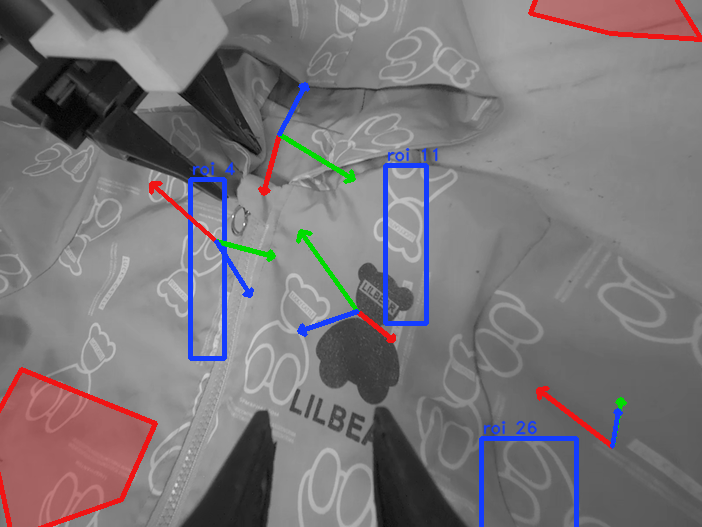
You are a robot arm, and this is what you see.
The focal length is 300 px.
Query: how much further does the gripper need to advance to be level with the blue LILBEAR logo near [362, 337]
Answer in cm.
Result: 7.4
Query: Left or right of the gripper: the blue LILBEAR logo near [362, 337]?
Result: right
